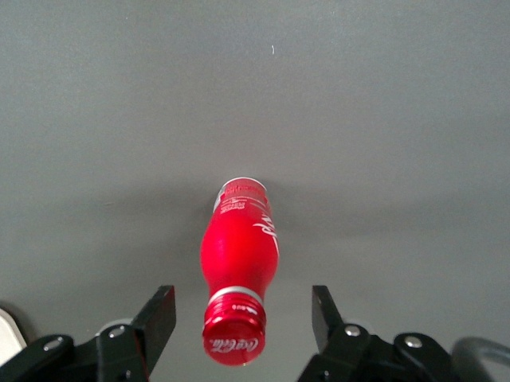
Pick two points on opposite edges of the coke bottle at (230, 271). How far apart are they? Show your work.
Real size ≈ 3.8 cm
Opposite edges: (202, 271), (276, 271)
Apparent size = 276 − 202 = 74 px
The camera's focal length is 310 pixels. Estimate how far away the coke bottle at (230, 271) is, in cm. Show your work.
Depth = focal length × real size ÷ apparent size = 310 × 3.8 ÷ 74 = 15.9 cm
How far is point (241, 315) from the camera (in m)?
0.117
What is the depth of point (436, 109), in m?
0.280
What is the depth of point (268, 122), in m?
0.280
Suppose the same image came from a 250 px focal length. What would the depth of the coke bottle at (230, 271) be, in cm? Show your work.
Depth = focal length × real size ÷ apparent size = 250 × 3.8 ÷ 74 = 12.8 cm
